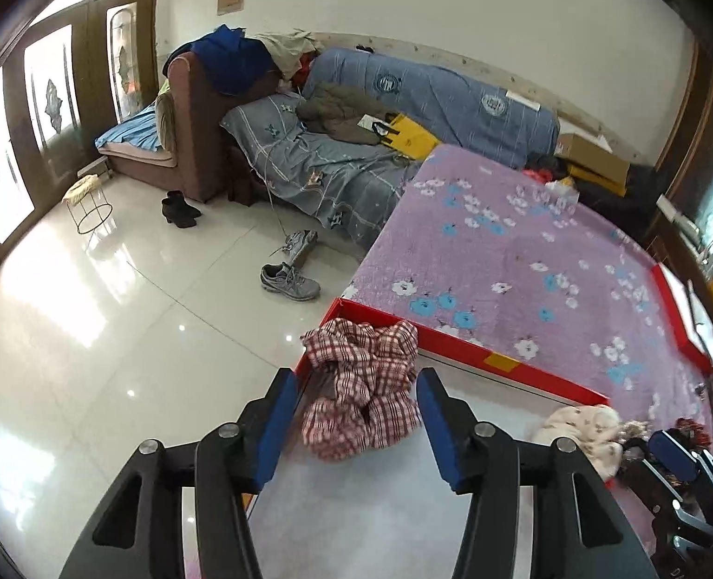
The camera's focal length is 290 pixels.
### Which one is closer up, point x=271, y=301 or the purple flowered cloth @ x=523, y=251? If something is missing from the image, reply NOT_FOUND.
The purple flowered cloth @ x=523, y=251 is closest.

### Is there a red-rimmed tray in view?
yes

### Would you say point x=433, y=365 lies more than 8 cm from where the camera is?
yes

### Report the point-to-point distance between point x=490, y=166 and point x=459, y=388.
About 46.8 cm.

